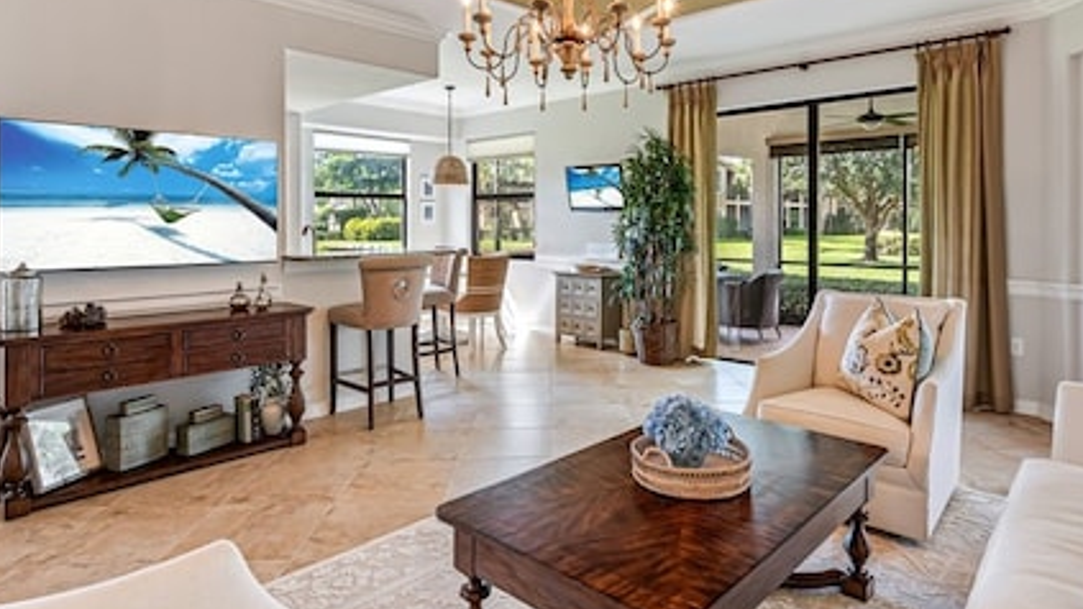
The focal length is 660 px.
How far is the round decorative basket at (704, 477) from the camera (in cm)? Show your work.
Endpoints: (630, 465), (752, 473)
Physical size ≈ 33.9 cm
Apparent size = √((752 − 630)² + (473 − 465)²) = 122 px
Depth = focal length × physical size / apparent size = 660 × 33.9 / 122 = 183.4 cm
